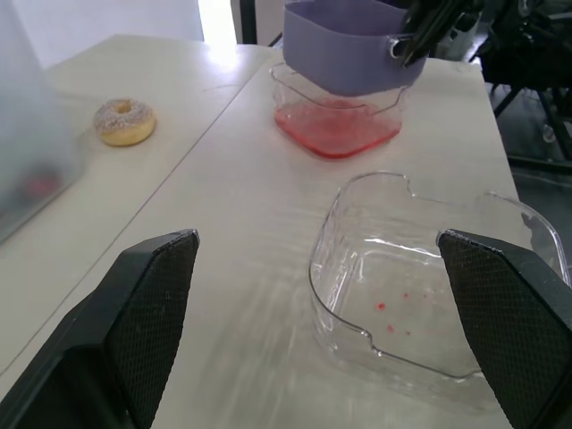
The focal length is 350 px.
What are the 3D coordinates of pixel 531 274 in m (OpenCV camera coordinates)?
(0.048, 0.012, 0.068)

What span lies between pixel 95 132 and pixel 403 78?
0.405m

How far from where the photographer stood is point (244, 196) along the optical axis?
38.1 centimetres

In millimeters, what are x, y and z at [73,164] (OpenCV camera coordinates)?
(-245, -58, 401)

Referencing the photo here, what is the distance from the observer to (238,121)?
49.6 centimetres

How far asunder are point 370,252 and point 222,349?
0.154 metres

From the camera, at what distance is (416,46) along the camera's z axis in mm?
333

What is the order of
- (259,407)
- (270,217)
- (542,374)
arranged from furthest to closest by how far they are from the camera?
(270,217) → (259,407) → (542,374)

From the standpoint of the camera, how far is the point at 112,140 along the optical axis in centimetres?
44.5

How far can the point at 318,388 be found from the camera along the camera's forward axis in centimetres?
23.7

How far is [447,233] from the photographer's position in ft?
0.316

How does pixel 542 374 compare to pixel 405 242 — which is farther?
pixel 405 242

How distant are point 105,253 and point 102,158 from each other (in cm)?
16.5

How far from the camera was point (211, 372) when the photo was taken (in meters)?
0.246

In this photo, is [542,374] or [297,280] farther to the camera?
[297,280]

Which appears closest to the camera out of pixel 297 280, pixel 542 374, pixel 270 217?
pixel 542 374

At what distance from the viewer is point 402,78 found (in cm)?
37.4

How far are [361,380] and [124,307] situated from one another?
0.719ft

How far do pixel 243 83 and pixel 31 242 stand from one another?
0.390m

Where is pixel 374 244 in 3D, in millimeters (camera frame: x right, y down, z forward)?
(83, 27, 327)

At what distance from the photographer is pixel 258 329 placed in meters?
0.268

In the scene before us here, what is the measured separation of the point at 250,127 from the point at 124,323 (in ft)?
1.464
